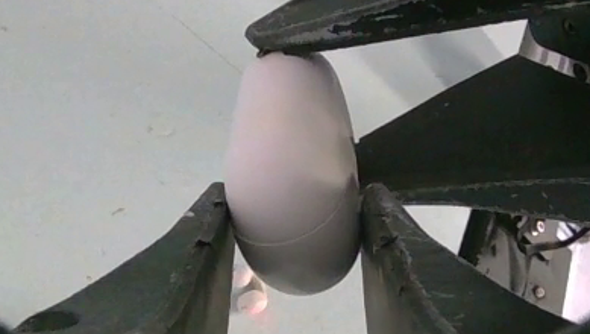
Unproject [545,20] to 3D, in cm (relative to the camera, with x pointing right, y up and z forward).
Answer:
(6.8, 4.0, 17.4)

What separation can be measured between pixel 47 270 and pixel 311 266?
0.223m

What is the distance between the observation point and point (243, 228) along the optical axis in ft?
0.418

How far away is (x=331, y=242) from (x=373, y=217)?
0.012 metres

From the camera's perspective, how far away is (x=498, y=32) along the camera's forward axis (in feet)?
2.064

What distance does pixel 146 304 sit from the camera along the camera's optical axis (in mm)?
82

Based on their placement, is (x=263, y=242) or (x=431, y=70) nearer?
(x=263, y=242)

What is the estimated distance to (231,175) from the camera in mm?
129

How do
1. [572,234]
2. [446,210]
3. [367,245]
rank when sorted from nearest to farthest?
[367,245] < [446,210] < [572,234]

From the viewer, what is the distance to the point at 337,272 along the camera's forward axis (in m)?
0.135

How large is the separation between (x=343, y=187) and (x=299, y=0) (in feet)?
0.185

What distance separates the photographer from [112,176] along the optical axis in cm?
34.5

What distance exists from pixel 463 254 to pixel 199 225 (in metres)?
0.445

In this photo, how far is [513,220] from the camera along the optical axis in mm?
559

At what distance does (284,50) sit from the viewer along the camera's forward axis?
0.149 m

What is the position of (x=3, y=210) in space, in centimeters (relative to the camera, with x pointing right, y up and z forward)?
(-13.5, -2.0, 30.7)

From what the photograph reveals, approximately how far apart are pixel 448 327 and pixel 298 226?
0.056 m

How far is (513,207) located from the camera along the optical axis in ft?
0.504

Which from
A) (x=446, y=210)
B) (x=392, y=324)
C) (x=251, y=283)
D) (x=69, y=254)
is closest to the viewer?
(x=392, y=324)

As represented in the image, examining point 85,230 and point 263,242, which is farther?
point 85,230

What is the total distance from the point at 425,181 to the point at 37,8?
0.847 feet

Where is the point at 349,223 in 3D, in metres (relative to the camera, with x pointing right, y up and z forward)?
(0.011, -0.011, 0.131)

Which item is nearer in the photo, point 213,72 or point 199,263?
point 199,263
